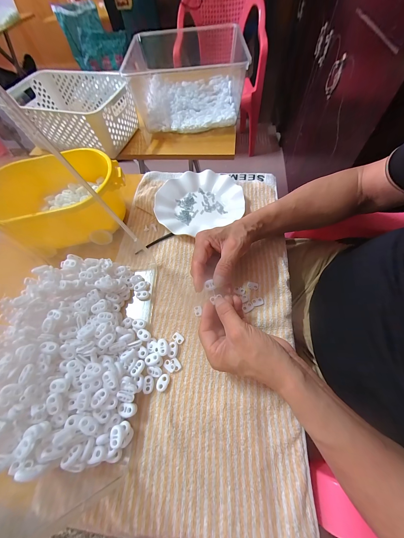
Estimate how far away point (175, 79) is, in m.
0.494
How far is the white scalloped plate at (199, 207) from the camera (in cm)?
41.8
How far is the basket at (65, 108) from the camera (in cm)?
53.6
